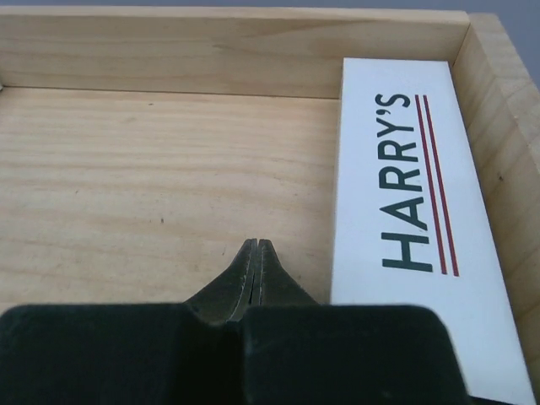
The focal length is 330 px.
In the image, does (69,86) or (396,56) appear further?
(69,86)

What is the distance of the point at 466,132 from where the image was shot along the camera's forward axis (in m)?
0.148

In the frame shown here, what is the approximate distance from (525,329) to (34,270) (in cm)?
20.1

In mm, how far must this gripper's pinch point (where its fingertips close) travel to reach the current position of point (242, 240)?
13

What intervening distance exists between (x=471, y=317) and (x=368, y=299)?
0.100ft

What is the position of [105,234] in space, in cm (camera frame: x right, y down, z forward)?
(-8.3, 1.5, 16.5)

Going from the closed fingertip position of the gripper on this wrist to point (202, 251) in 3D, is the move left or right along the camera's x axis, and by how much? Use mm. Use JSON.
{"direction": "left", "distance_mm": 27}

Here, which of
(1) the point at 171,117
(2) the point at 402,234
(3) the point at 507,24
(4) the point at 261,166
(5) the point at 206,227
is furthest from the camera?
(3) the point at 507,24

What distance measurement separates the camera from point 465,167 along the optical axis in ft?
0.443

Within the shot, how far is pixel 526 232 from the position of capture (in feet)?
0.368

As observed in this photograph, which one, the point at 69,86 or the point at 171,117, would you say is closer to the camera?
the point at 171,117

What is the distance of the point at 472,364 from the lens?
0.091 metres

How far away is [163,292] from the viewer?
14.5 cm

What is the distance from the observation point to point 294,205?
0.555 ft

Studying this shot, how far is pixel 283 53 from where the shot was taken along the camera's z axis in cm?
19.8

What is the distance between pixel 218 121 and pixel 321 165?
74 millimetres

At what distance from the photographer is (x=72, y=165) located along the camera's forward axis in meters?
0.194

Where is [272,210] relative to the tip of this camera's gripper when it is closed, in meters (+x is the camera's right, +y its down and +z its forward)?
(0.006, -0.016, 0.019)

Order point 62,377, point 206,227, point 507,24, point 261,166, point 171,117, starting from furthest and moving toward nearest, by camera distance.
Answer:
point 507,24 → point 171,117 → point 261,166 → point 206,227 → point 62,377

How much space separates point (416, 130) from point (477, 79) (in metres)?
0.044

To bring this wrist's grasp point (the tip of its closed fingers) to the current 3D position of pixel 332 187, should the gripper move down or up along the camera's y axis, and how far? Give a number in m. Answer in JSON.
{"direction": "up", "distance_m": 0.028}

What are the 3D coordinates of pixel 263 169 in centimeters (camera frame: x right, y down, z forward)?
(-0.5, -1.9, 18.5)

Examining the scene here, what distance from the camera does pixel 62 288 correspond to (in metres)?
0.148

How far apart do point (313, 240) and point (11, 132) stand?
0.210m

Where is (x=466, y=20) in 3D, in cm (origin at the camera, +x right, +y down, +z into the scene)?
(10.1, -9.6, 17.1)

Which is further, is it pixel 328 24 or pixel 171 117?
pixel 171 117

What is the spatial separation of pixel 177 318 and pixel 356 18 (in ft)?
0.623
